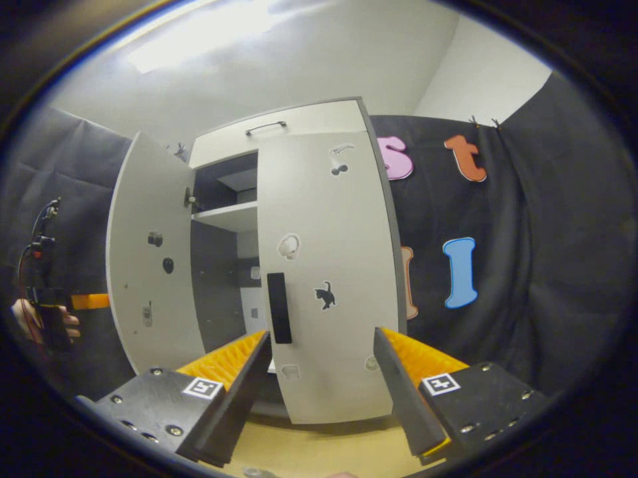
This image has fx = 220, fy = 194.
Q: Looking at this photo, what's the depth of the spot at (367, 122)?
A: 18 inches.
Q: Given the spot at (474, 268) and the spot at (335, 99), return the one closer to the camera.
A: The spot at (335, 99).
Q: Work out how far the spot at (410, 93) is from the camera's viewpoint.
A: 60 inches.
Q: How far off is the spot at (482, 152) from whoever took this picture?
A: 28 inches.
Q: Which one's nearer, the spot at (440, 239) or the spot at (167, 230)?
A: The spot at (167, 230).
